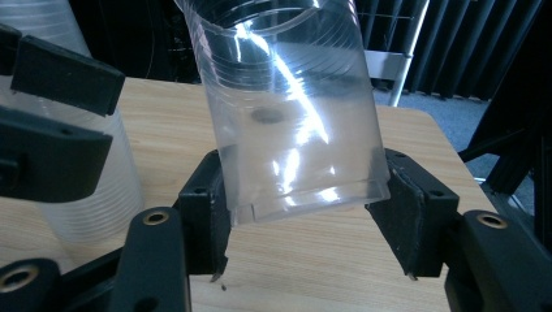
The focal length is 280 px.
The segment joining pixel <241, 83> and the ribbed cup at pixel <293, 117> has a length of 1.7 cm.
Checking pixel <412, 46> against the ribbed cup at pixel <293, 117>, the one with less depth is the ribbed cup at pixel <293, 117>.
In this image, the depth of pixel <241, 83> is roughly 7.8 cm.
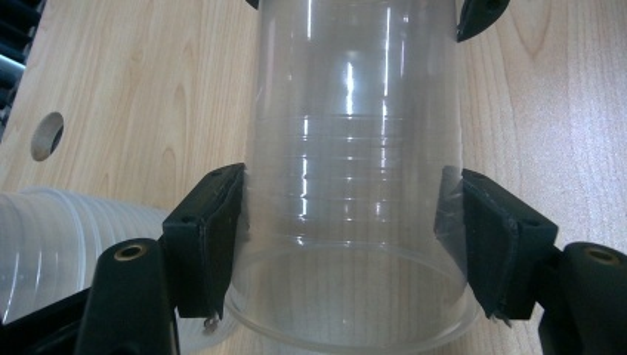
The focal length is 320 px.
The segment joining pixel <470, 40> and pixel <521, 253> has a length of 13.5 cm.
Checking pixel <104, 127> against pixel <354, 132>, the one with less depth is pixel <354, 132>.
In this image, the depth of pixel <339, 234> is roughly 7.0 cm.
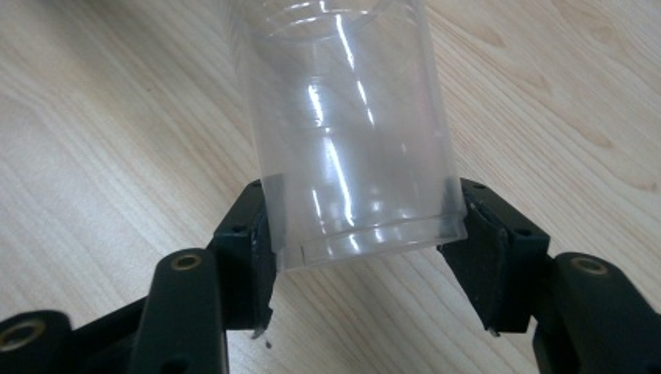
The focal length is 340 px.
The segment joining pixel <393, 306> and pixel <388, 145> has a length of 10.2 cm.
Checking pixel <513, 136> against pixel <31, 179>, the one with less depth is pixel <31, 179>.
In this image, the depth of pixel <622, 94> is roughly 20.0 cm.
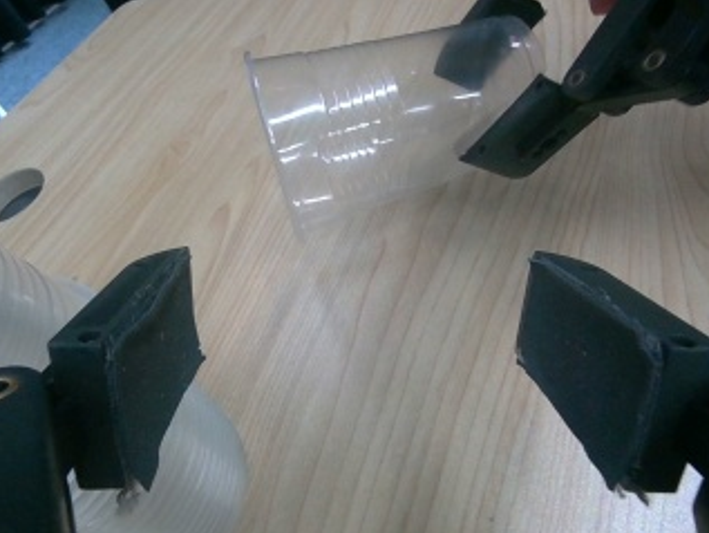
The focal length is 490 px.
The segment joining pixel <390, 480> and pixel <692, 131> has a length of 21.4 cm.
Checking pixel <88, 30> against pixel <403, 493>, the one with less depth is pixel <403, 493>.
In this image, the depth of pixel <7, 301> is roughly 9.0 cm.
